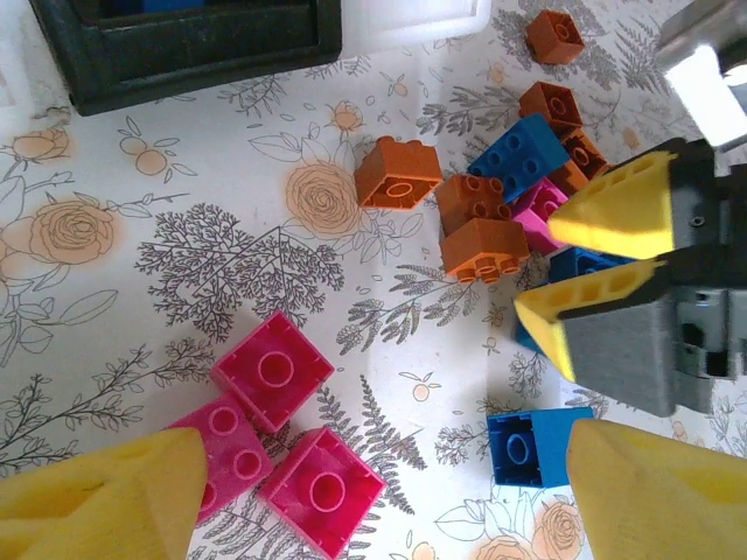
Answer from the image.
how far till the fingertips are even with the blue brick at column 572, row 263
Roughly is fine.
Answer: 167 mm.
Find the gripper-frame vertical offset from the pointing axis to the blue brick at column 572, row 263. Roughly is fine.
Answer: 31 mm down.
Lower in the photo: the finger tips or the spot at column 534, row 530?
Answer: The spot at column 534, row 530.
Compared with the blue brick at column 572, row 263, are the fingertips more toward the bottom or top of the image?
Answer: Bottom.
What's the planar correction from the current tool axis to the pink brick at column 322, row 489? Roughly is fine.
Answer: 21 mm left / 65 mm down.
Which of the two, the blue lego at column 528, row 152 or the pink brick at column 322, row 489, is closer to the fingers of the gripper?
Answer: The pink brick.
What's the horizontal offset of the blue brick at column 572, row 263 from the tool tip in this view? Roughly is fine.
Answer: 108 mm right.
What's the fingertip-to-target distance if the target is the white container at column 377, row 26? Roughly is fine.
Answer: 211 mm.
